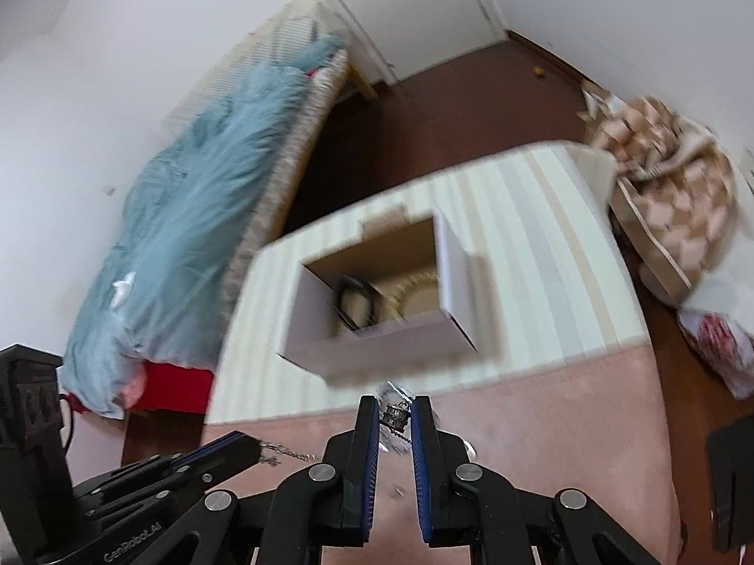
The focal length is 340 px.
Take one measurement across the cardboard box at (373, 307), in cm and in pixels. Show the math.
Physical span ≈ 13.8 cm
Endpoints: (360, 241), (386, 369)
Span in the image = sqrt((386 - 360)^2 + (369 - 241)^2) = 131 px
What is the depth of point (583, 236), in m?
0.295
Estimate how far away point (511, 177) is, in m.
0.380
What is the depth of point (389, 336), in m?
0.283
